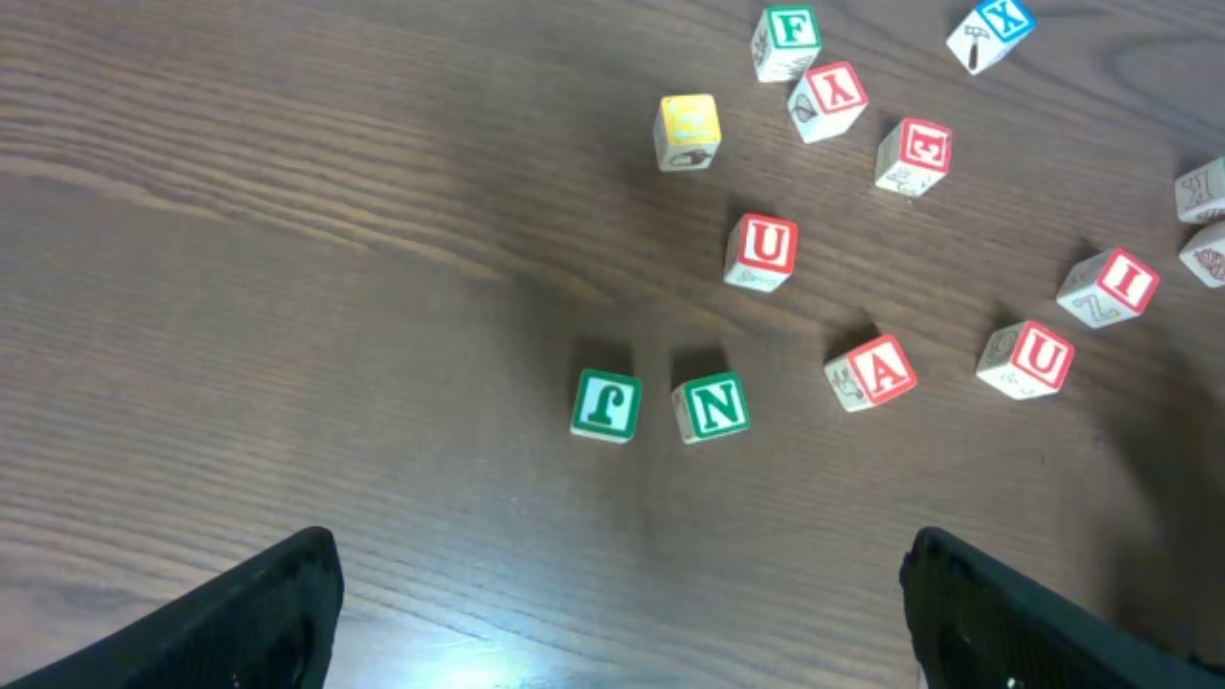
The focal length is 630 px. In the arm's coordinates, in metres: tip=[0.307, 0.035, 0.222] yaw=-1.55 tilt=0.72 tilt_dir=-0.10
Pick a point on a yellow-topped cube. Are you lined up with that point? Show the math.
Yellow-topped cube: pixel (686, 131)
Where the gripper would land if lowered vertically: (561, 526)
Error right in the image ≈ 0.060 m
Error up in the image ≈ 0.213 m
Image right, in the arm's axes = (cos(yaw), sin(yaw)) = (cos(-1.55), sin(-1.55)) = (0.021, -1.000)
Image up, in the arm's axes = (-sin(yaw), cos(yaw)) = (1.000, 0.021)
Move = error right * image right + error up * image up = 0.060 * (0.021, -1.000) + 0.213 * (1.000, 0.021) = (0.214, -0.056) m
Goal = tip + move = (0.307, 0.035) + (0.214, -0.056) = (0.521, -0.021) m
Length of the move = sqrt(0.214^2 + (-0.056)^2) = 0.221 m
Lined up (within 0.02 m)? 0.221 >= 0.02, so no
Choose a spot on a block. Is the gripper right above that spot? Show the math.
Block: pixel (1107, 289)
Where the gripper would land if lowered vertically: (561, 526)
Error right in the image ≈ 0.299 m
Error up in the image ≈ 0.131 m
Image right, in the arm's axes = (cos(yaw), sin(yaw)) = (cos(-1.55), sin(-1.55)) = (0.021, -1.000)
Image up, in the arm's axes = (-sin(yaw), cos(yaw)) = (1.000, 0.021)
Move = error right * image right + error up * image up = 0.299 * (0.021, -1.000) + 0.131 * (1.000, 0.021) = (0.137, -0.296) m
Goal = tip + move = (0.307, 0.035) + (0.137, -0.296) = (0.444, -0.261) m
Length of the move = sqrt(0.137^2 + (-0.296)^2) = 0.326 m
Lined up (within 0.02 m)? 0.326 >= 0.02, so no
